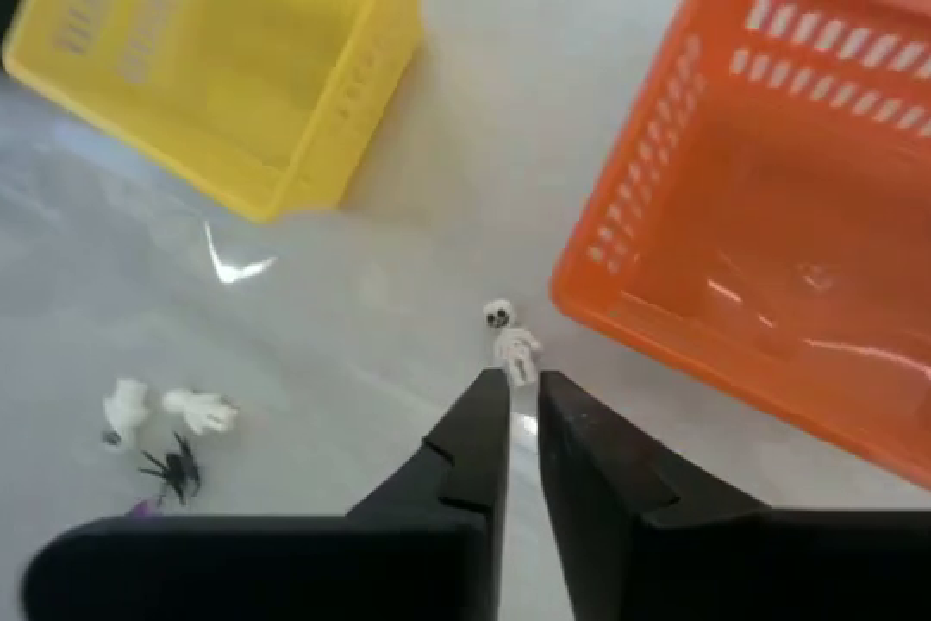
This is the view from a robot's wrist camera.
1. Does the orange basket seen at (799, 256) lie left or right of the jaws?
Right
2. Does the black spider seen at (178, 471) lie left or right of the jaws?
Left
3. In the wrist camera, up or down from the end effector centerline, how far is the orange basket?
Up: 0.3 centimeters
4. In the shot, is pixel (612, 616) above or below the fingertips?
Below
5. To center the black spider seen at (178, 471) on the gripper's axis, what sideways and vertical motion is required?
Left: 15.7 centimeters / down: 11.3 centimeters
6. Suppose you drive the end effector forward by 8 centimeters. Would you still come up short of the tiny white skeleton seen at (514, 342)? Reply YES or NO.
YES
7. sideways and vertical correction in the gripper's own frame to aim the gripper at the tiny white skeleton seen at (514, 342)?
Right: 0.3 centimeters / down: 3.7 centimeters
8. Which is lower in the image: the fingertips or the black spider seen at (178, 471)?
The black spider seen at (178, 471)
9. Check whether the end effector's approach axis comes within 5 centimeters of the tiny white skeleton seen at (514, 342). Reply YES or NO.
YES
